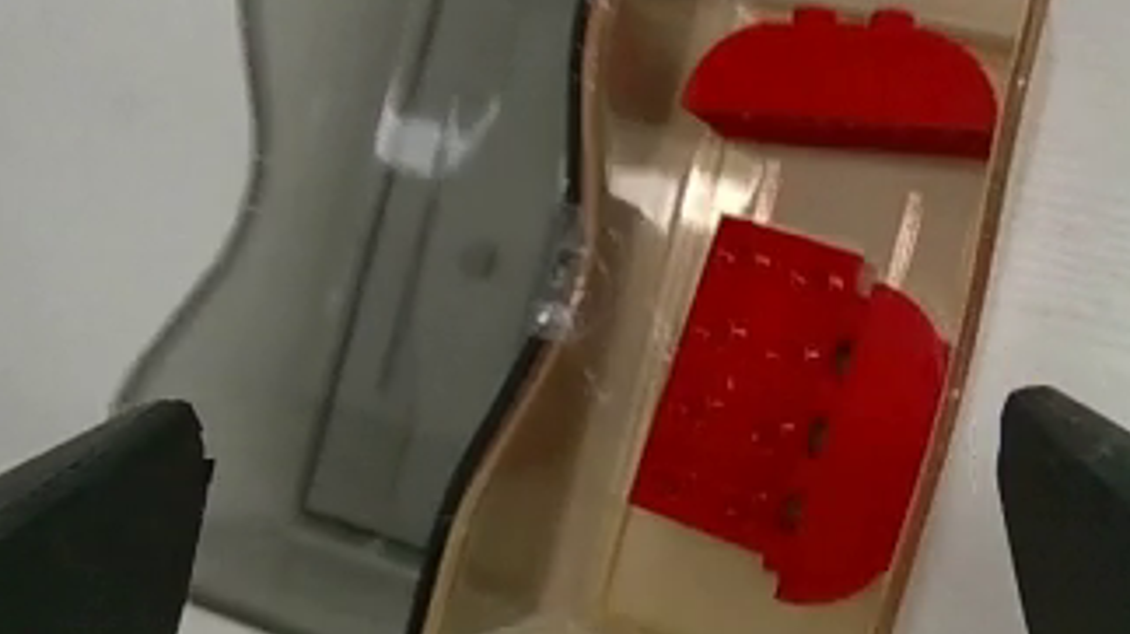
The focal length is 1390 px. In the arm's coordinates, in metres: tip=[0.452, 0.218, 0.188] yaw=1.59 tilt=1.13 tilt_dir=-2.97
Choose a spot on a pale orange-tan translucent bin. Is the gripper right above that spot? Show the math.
Pale orange-tan translucent bin: at (596, 628)
Going straight down, the gripper lands at: (823, 481)
Offset right in the picture ≈ -0.060 m
Offset up in the picture ≈ -0.029 m
Picture right, in the arm's axes = (cos(yaw), sin(yaw)) = (cos(1.59), sin(1.59)) = (-0.019, 1.000)
Picture up, in the arm's axes = (-sin(yaw), cos(yaw)) = (-1.000, -0.019)
Move = offset right × picture right + offset up × picture up = -0.060 × (-0.019, 1.000) + (-0.029) × (-1.000, -0.019) = (0.030, -0.059) m
Target = tip + move = (0.452, 0.218) + (0.030, -0.059) = (0.482, 0.159) m
Length of the move = √(0.030² + (-0.059)²) = 0.066 m
Lined up (within 0.02 m)? 0.066 ≥ 0.02, so no
